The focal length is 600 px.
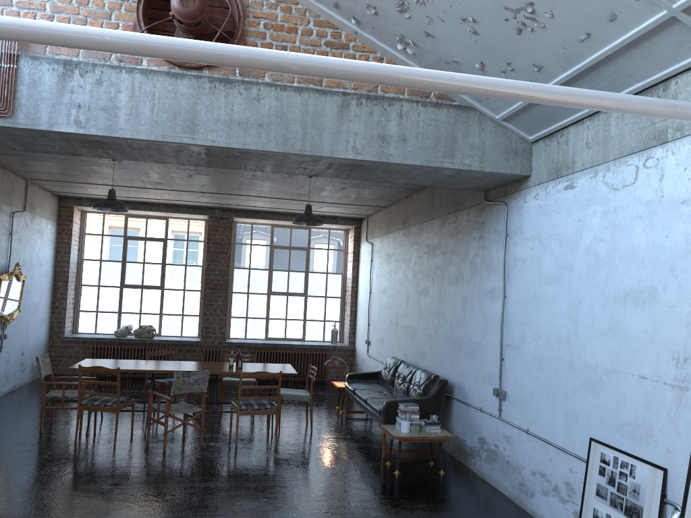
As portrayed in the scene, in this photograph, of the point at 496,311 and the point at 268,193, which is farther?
the point at 268,193

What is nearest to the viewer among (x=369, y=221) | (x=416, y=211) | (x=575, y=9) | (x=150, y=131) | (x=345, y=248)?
(x=575, y=9)

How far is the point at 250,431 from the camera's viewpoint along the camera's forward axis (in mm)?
8749

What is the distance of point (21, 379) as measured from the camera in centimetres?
1139

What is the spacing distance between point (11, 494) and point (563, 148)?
6.25m

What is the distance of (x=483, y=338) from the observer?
724 centimetres

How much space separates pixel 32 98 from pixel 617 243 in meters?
5.23

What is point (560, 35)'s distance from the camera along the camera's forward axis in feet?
14.9

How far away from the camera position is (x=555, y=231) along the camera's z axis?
18.9ft

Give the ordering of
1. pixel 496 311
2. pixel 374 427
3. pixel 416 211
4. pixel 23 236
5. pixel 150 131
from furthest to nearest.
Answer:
pixel 23 236, pixel 416 211, pixel 374 427, pixel 496 311, pixel 150 131

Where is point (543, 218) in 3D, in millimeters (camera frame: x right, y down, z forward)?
(1992, -411, 6018)

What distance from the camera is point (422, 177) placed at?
6.72m

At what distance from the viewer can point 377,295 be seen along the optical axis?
40.9ft

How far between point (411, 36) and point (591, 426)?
151 inches

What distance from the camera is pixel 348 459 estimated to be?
7518 mm

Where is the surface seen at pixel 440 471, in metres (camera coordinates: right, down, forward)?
(1.14, 2.54, 7.15)

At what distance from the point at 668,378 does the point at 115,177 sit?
915 cm

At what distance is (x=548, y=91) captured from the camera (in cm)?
285

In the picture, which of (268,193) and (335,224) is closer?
(268,193)

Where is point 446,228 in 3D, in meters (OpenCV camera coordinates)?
(1.47, -0.45, 8.72)

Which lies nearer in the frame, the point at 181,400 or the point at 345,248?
the point at 181,400

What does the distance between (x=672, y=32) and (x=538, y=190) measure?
2334 millimetres

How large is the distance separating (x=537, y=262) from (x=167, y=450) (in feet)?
16.5
